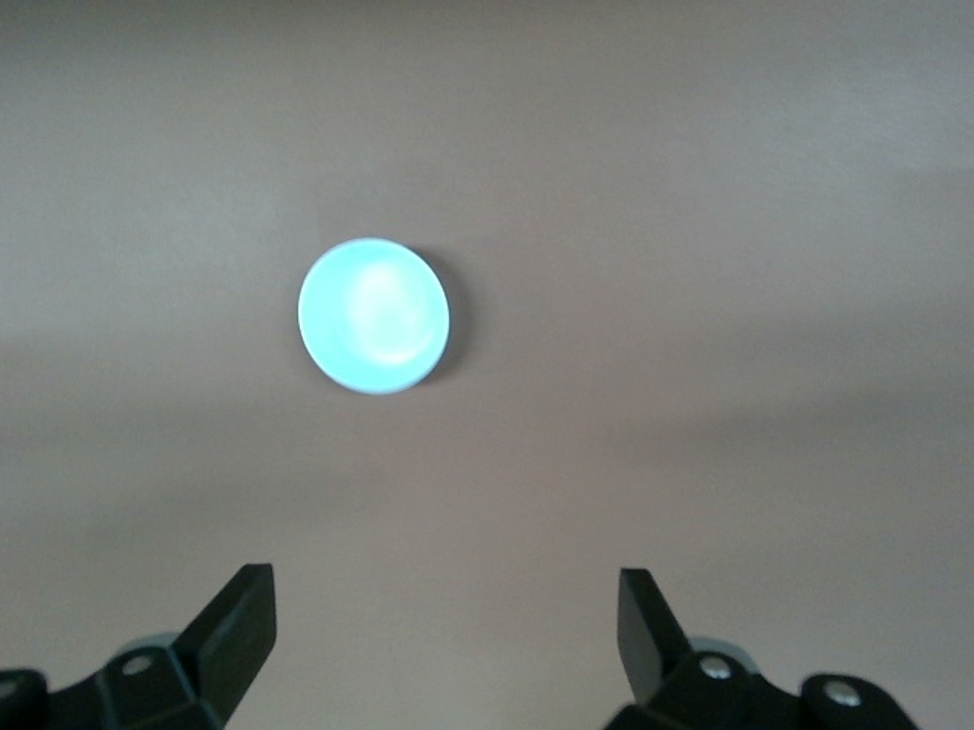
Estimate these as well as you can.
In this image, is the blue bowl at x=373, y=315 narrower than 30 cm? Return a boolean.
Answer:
true
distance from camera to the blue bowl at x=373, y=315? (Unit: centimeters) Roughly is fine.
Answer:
50 cm
